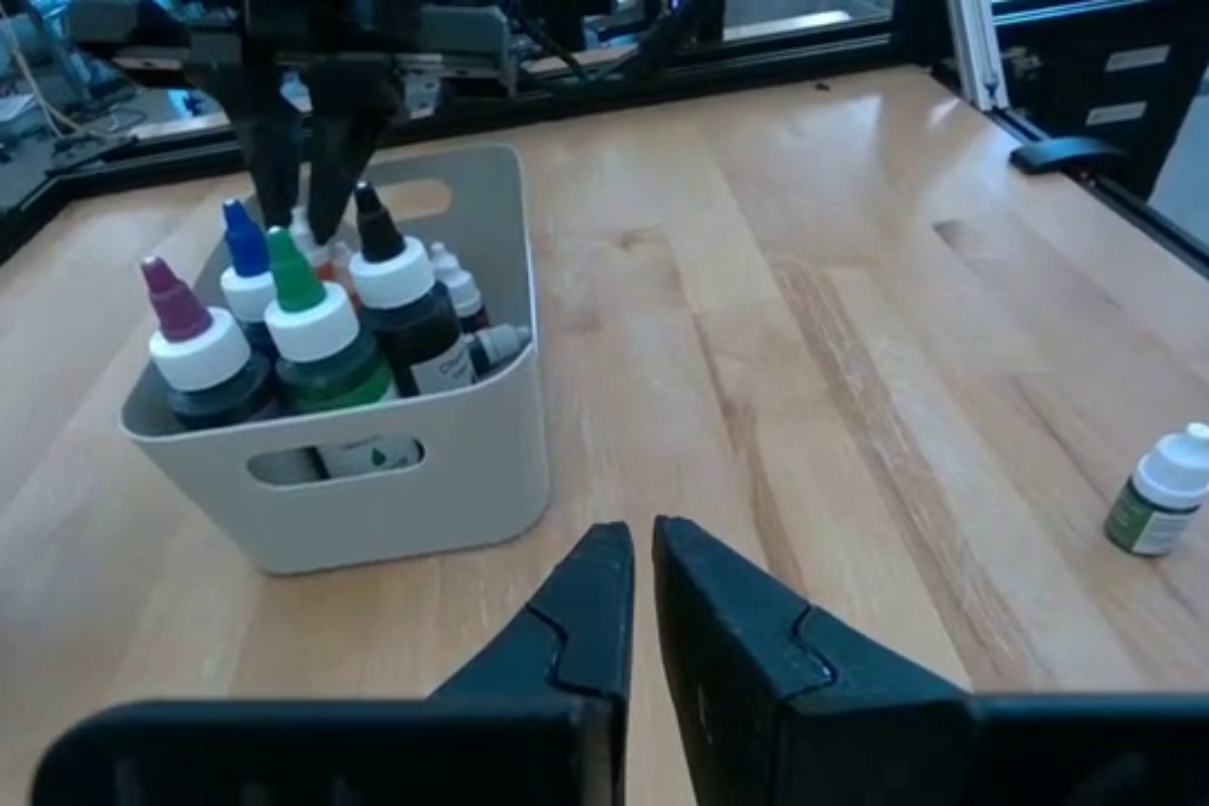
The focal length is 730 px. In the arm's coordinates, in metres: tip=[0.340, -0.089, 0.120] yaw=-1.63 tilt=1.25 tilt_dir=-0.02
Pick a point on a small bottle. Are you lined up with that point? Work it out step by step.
Small bottle: at (1172, 482)
Spot straight below the gripper: below the picture
Error right in the picture: about 0.162 m
Error up in the picture: about 0.083 m
Picture right, in the arm's axes = (cos(yaw), sin(yaw)) = (cos(-1.63), sin(-1.63)) = (-0.059, -0.998)
Picture up, in the arm's axes = (-sin(yaw), cos(yaw)) = (0.998, -0.059)
Move = error right * picture right + error up * picture up = 0.162 * (-0.059, -0.998) + 0.083 * (0.998, -0.059) = (0.073, -0.167) m
Goal = tip + move = (0.340, -0.089) + (0.073, -0.167) = (0.413, -0.256) m
Length of the move = sqrt(0.073^2 + (-0.167)^2) = 0.182 m
Lined up (within 0.02 m)? 0.182 >= 0.02, so no
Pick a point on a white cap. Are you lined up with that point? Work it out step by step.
White cap: at (195, 361)
Spot straight below the gripper: below the picture
Error right in the picture: about -0.131 m
Error up in the picture: about 0.112 m
Picture right, in the arm's axes = (cos(yaw), sin(yaw)) = (cos(-1.63), sin(-1.63)) = (-0.059, -0.998)
Picture up, in the arm's axes = (-sin(yaw), cos(yaw)) = (0.998, -0.059)
Move = error right * picture right + error up * picture up = -0.131 * (-0.059, -0.998) + 0.112 * (0.998, -0.059) = (0.120, 0.124) m
Goal = tip + move = (0.340, -0.089) + (0.120, 0.124) = (0.460, 0.035) m
Length of the move = sqrt(0.120^2 + 0.124^2) = 0.173 m
Lined up (within 0.02 m)? 0.173 >= 0.02, so no
